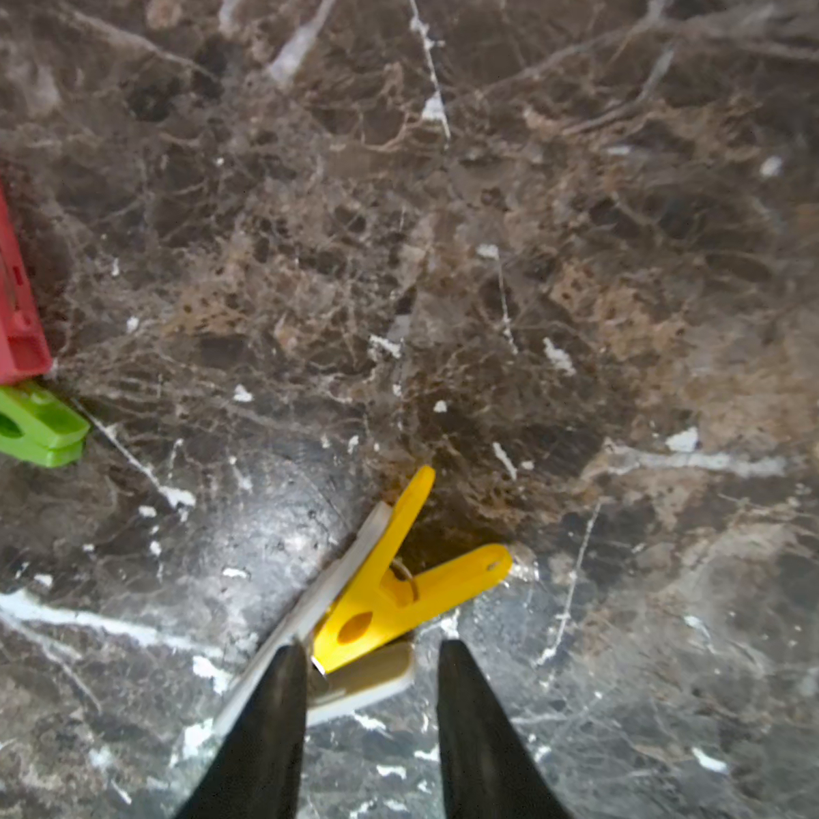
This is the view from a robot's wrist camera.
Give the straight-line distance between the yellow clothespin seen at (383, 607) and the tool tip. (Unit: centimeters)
2.0 cm.
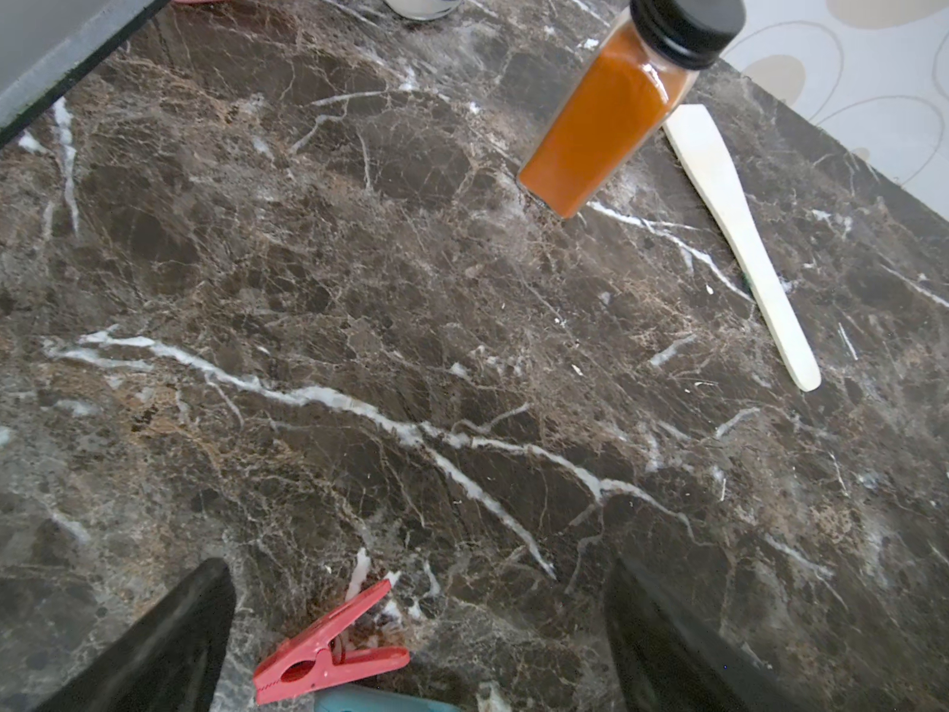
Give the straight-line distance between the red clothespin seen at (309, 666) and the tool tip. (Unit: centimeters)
8.7 cm.
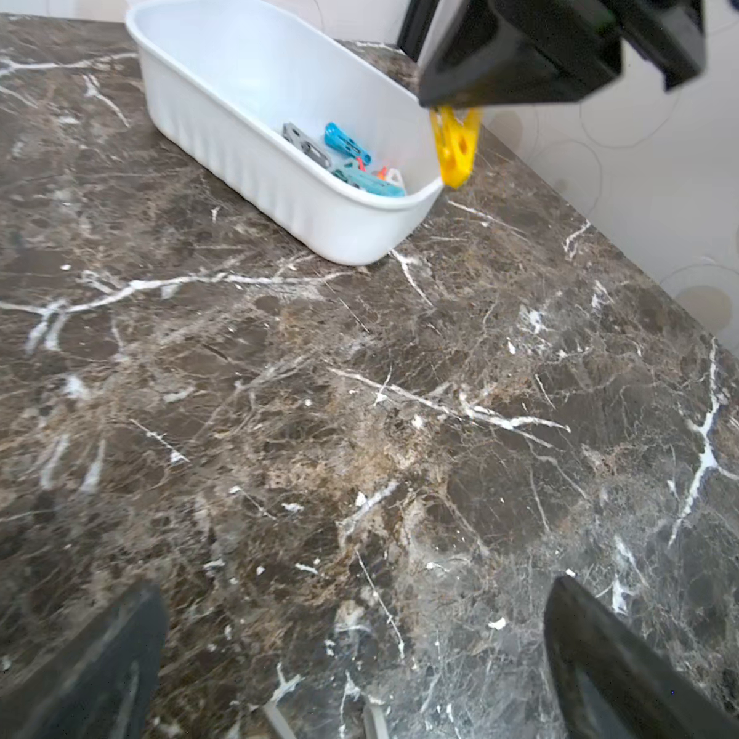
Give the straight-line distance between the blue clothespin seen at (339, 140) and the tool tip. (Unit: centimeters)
36.9 cm.
